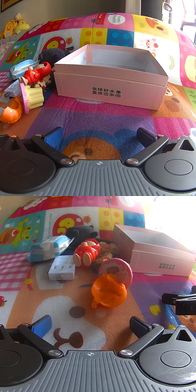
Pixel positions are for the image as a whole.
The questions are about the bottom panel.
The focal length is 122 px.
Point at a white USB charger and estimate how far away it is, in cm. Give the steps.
Pixel: (62, 270)
Edges: (49, 268), (75, 267)
Apparent span = sqrt((75 - 49)**2 + (268 - 267)**2) = 26 px
Physical span ~ 5.0 cm
Depth = focal length * physical span / apparent span = 122 * 5.0 / 26 = 23.5 cm
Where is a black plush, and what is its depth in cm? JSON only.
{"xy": [81, 233], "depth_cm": 30.0}
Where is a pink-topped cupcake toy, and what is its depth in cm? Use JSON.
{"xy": [116, 269], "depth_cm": 18.3}
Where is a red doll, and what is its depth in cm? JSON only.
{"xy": [87, 252], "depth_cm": 22.6}
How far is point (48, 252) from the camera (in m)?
0.236
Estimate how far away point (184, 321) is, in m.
0.149
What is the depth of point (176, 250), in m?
0.211
